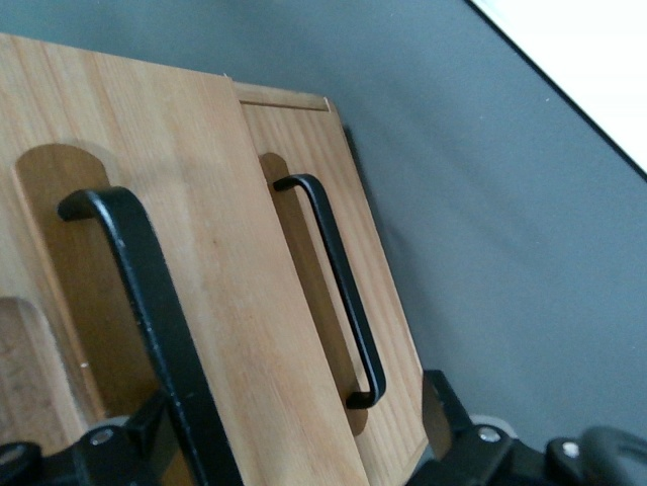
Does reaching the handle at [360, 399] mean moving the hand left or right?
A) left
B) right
B
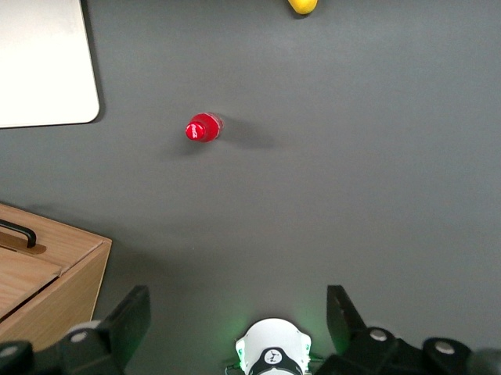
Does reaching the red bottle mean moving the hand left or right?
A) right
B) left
B
